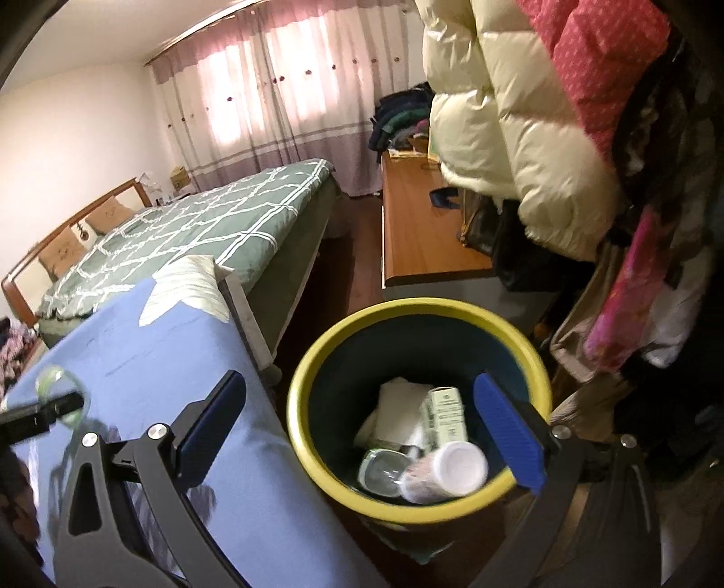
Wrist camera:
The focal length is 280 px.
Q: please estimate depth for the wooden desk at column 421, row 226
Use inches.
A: about 29.3 inches
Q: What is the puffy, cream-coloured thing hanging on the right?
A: It is a padded jacket.
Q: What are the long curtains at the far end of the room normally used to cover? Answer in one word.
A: Window
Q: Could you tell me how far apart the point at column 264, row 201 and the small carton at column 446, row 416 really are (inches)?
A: about 50.9 inches
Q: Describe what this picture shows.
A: A two-fingered gripper is held over a yellow-rimmed bin with a few items in it, in a bedroom with a bed, curtains and hanging clothes.
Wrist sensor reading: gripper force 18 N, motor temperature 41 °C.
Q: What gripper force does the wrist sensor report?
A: The gripper force is 18 N.
